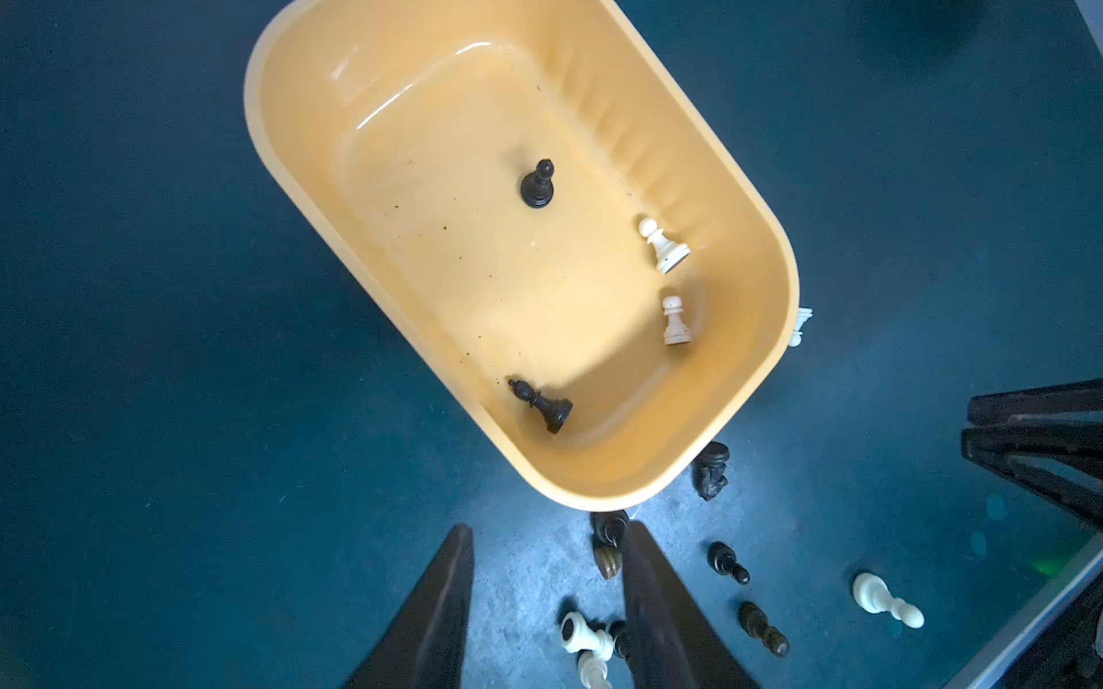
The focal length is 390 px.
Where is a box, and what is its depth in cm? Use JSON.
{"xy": [454, 251], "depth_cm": 21.4}
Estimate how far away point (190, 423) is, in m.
0.20
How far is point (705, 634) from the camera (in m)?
0.06
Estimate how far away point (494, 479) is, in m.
0.22
